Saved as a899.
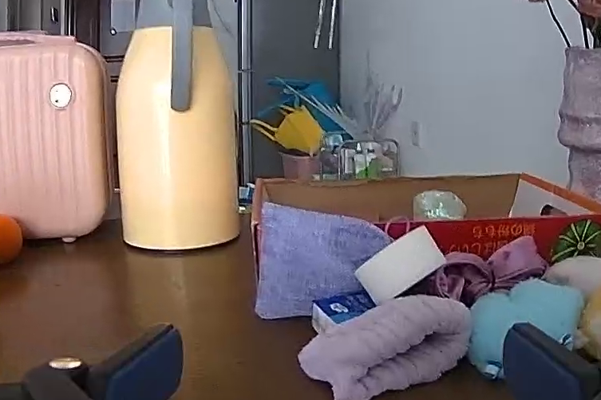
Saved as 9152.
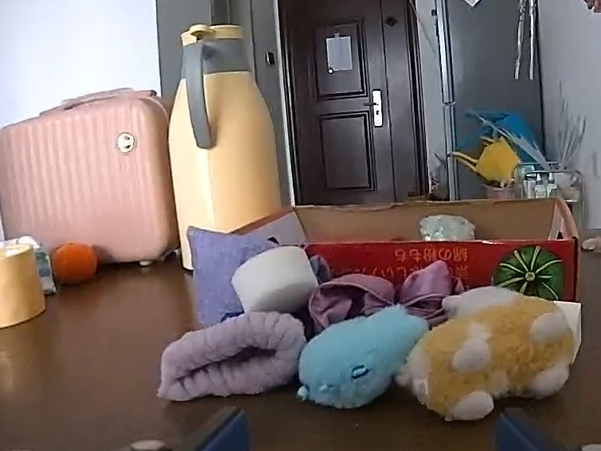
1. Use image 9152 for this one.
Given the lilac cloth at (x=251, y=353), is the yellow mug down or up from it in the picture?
up
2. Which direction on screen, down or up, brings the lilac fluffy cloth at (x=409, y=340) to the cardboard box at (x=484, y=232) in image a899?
up
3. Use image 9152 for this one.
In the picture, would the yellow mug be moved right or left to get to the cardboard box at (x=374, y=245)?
right
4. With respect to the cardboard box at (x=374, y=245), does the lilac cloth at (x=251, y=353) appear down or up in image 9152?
down
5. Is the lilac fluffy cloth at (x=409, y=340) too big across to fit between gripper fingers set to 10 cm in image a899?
No
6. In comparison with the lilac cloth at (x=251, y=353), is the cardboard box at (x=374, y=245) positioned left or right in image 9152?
right
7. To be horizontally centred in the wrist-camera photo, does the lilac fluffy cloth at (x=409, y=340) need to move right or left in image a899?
left
